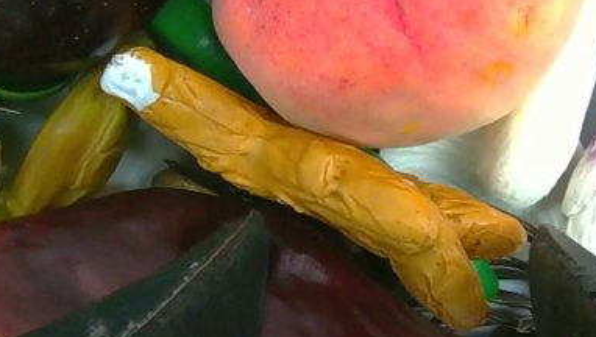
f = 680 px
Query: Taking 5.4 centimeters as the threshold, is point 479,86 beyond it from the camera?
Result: yes
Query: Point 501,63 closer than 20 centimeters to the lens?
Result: yes
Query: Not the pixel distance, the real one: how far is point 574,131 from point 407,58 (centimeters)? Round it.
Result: approx. 6 centimeters
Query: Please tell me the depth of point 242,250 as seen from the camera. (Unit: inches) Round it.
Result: approx. 5 inches
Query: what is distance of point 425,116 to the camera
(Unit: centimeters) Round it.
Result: approx. 13 centimeters
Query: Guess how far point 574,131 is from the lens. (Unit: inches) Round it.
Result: approx. 6 inches
